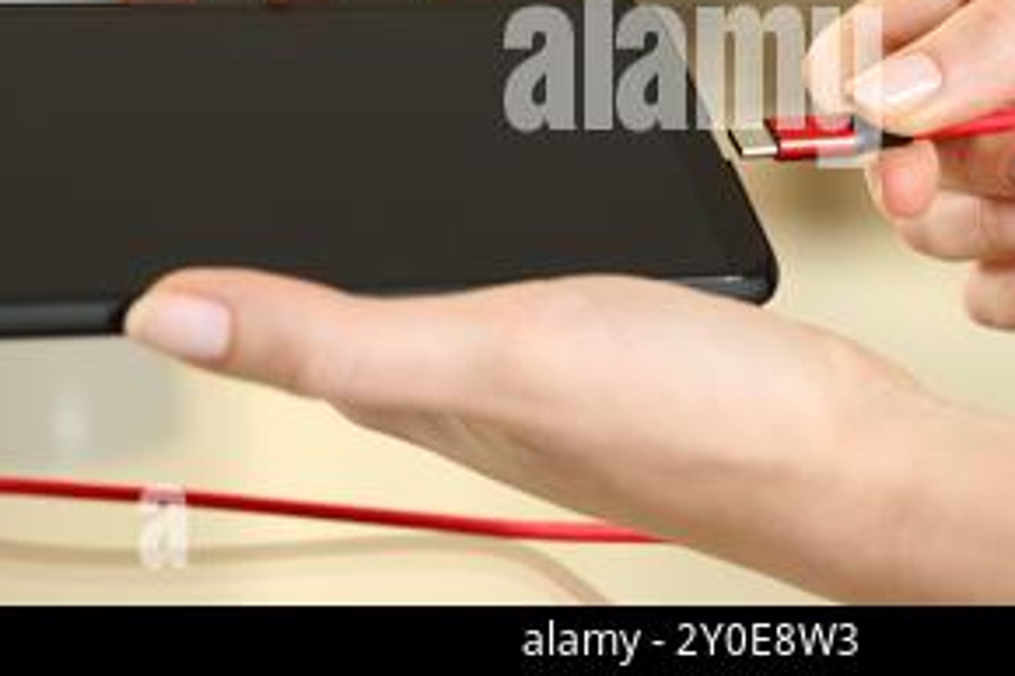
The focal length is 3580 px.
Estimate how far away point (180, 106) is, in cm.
58.0
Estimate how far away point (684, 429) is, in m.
0.519
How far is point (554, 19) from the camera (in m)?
0.626
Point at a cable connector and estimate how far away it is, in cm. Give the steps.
Position in the image: (810, 138)
Edge pixels: (733, 138), (904, 138)
Apparent span = 904 − 733 = 171 px
True span ≈ 2.8 cm
Depth = focal length × true span / apparent span = 3580 × 2.8 / 171 = 58.6 cm
